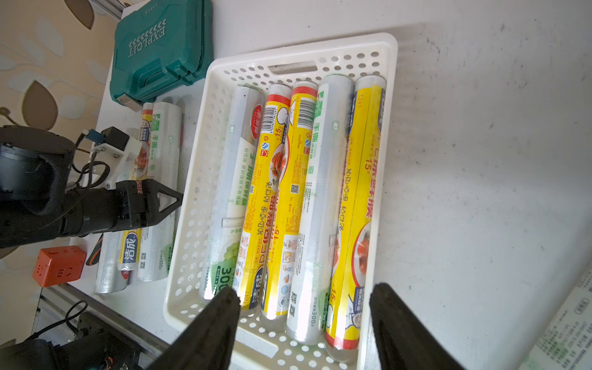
Project the fingertip-to-white perforated basket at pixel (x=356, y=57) vector onto the approach axis: how long is it? Measure in centimeters. No need to be exact. Digits only. 21
L/R offset to the white perforated basket from the tips? Measure in centimeters. No need to be exact. 6 right
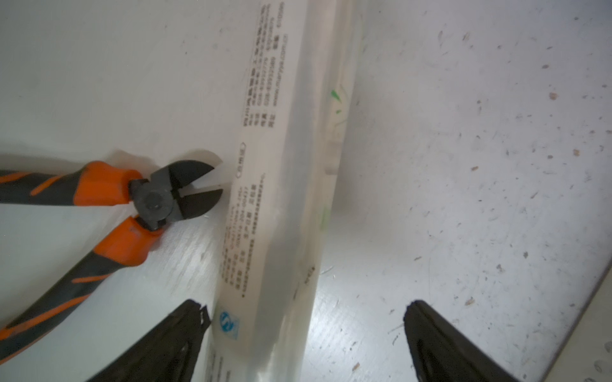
L/R offset to the diagonal cutting pliers from the tips? Measure in centimeters. No need to be exact. 9 left
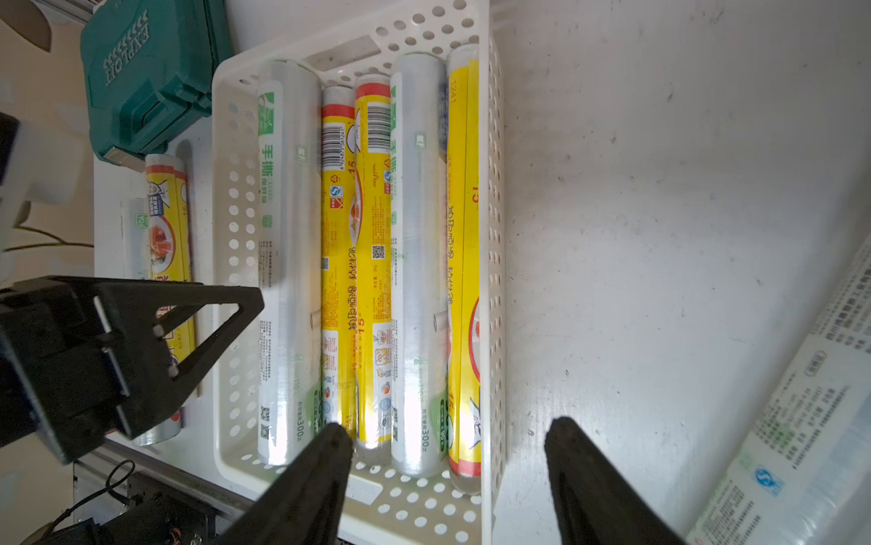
L/R offset to the white plastic wrap roll at pixel (x=288, y=93) from the tips? Measure in centimeters. No need to be exact. 12 left
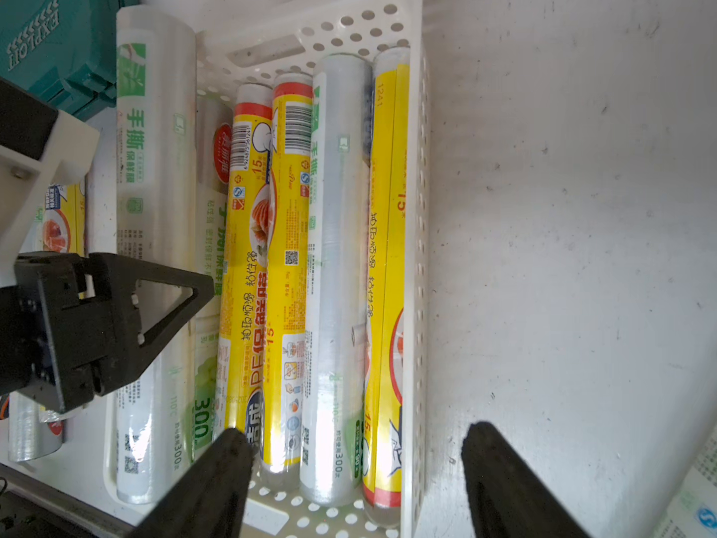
L/R offset to the white perforated basket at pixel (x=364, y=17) from the tips? Measure in centimeters. No need to be exact. 1 right
